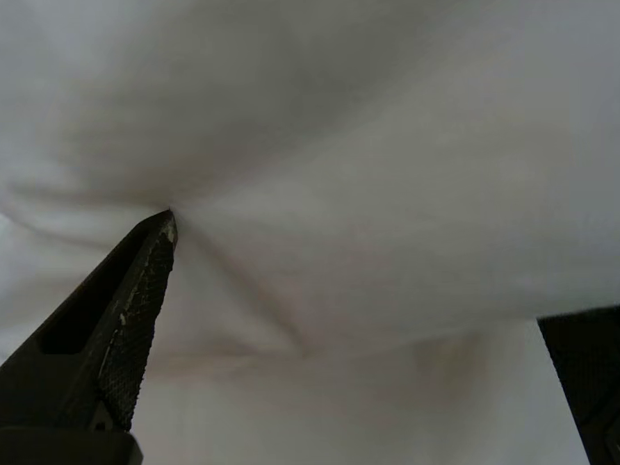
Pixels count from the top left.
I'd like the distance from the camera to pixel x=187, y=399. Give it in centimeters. Pixel x=187, y=399 has a depth from the camera of 18.4 cm.
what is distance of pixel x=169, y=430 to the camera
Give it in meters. Seen from the camera, pixel x=169, y=430 lies at a depth of 0.182 m.
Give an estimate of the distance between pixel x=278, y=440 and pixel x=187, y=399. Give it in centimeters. Measured in 3D, the distance from pixel x=278, y=440 to pixel x=187, y=399 is 4.4 cm.
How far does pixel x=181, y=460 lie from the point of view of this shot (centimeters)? In this image, the depth of pixel x=181, y=460 is roughly 17.6 cm.
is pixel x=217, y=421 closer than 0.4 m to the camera yes
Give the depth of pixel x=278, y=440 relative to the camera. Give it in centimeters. From where the picture was taken, pixel x=278, y=440 is about 16.5 cm away.
